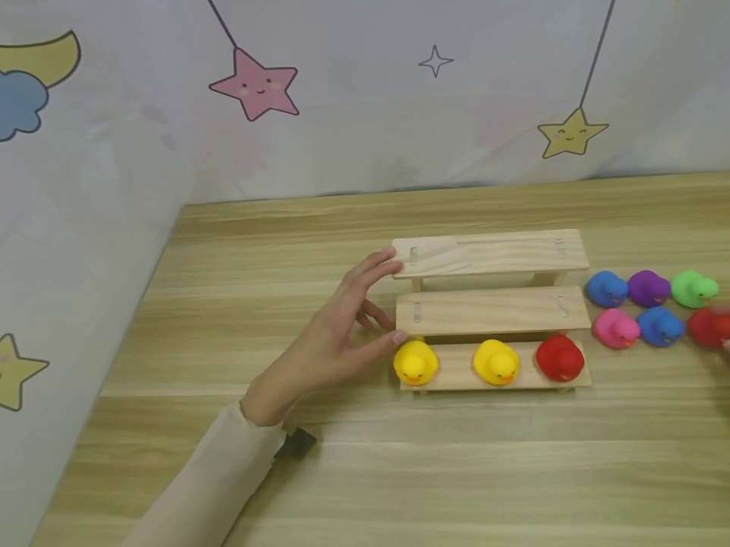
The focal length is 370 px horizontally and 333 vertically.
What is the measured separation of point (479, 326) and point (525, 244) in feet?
0.352

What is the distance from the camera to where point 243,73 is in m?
0.458

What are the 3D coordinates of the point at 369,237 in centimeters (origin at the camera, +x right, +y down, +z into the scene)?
(0.8, -6.1, 56.9)

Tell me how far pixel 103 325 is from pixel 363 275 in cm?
38.5

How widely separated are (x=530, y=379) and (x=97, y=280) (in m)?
0.566

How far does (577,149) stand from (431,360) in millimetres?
388

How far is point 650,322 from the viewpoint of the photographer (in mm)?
391

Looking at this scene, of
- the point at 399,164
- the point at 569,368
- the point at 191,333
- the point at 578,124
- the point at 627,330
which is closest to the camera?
the point at 569,368

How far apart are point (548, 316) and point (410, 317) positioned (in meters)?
0.145

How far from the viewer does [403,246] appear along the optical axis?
404 mm

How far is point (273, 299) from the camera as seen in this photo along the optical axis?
0.542 meters

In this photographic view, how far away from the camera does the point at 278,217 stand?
0.628 meters

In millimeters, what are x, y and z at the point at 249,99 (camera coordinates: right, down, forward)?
(-145, -244, 488)

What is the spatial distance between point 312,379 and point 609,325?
0.334 metres

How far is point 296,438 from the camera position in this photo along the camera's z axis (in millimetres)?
399

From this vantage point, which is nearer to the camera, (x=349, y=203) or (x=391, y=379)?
(x=391, y=379)

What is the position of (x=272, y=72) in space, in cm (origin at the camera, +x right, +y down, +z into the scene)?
(-10.9, -26.6, 45.9)

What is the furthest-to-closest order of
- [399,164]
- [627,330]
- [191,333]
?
1. [399,164]
2. [191,333]
3. [627,330]

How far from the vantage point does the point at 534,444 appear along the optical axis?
1.236ft

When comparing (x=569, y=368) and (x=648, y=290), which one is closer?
(x=569, y=368)

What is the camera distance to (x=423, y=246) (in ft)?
1.304

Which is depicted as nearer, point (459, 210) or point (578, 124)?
point (578, 124)

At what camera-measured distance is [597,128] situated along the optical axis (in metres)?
0.461
